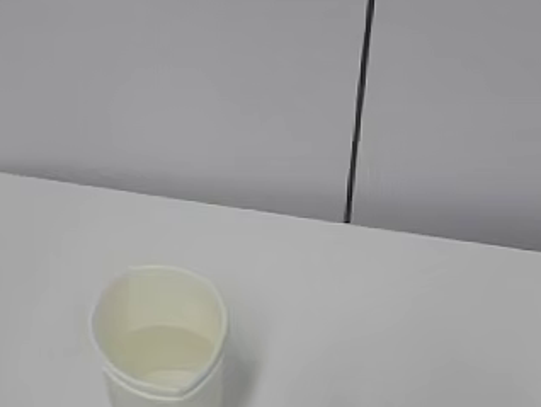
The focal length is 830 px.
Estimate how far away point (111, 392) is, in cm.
38.6
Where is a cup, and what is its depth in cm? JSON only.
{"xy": [160, 315], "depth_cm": 43.0}
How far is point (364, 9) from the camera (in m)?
0.485
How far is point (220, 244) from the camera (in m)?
0.563
